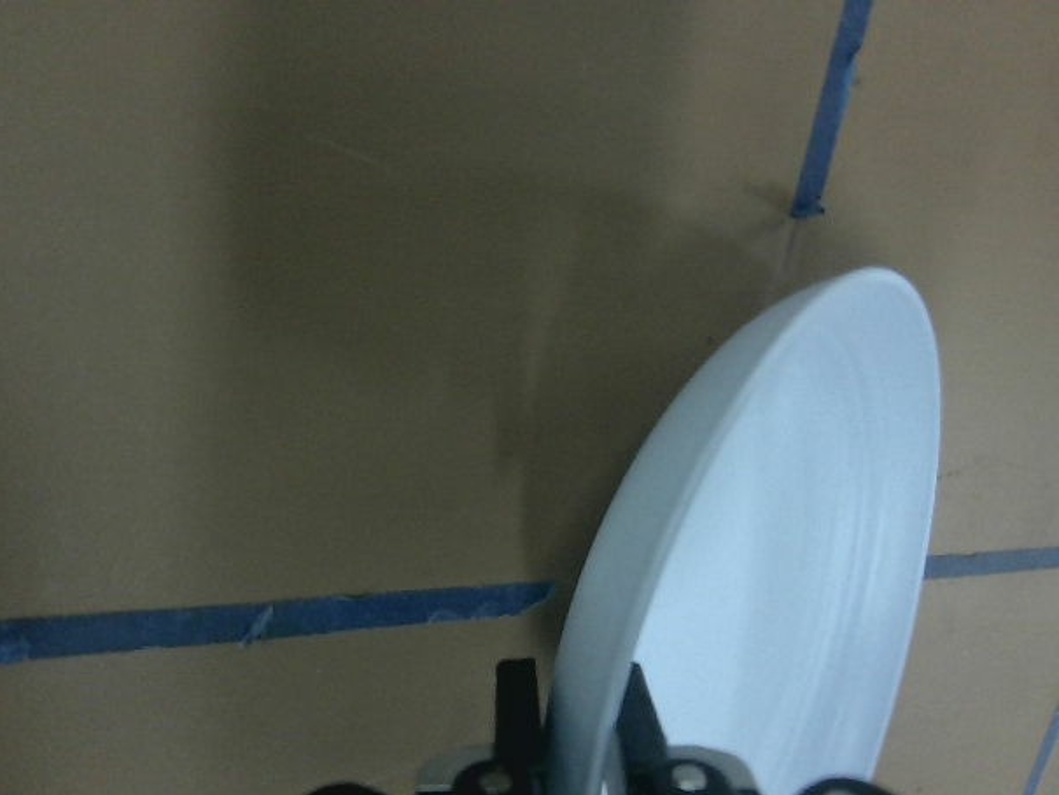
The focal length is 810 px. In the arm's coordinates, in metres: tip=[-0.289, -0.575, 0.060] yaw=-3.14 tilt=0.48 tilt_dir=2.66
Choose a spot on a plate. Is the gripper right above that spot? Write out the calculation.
Plate: pixel (753, 568)
Where the gripper would land: (451, 573)
Gap right in the image ≈ 0.095 m
Gap up in the image ≈ -0.016 m
Image right, in the arm's axes = (cos(yaw), sin(yaw)) = (cos(-3.14), sin(-3.14)) = (-1.000, -0.002)
Image up, in the arm's axes = (-sin(yaw), cos(yaw)) = (0.002, -1.000)
Move = gap right * image right + gap up * image up = 0.095 * (-1.000, -0.002) + (-0.016) * (0.002, -1.000) = (-0.095, 0.016) m
Target = tip + move = (-0.289, -0.575) + (-0.095, 0.016) = (-0.384, -0.559) m
Distance to move = sqrt((-0.095)^2 + 0.016^2) = 0.096 m
Lined up (within 0.02 m)? 0.096 >= 0.02, so no
